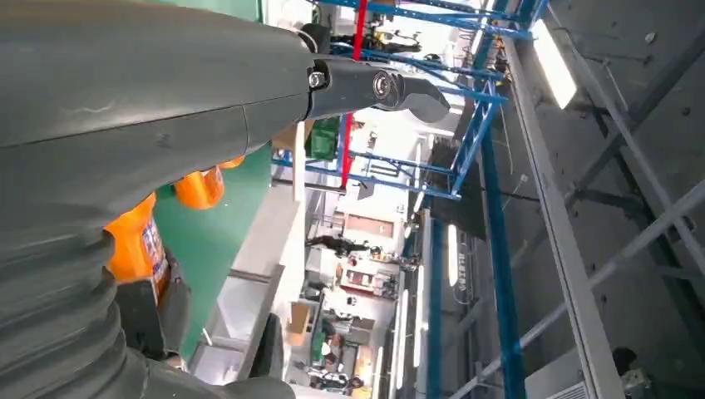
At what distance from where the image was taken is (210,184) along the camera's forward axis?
624 millimetres
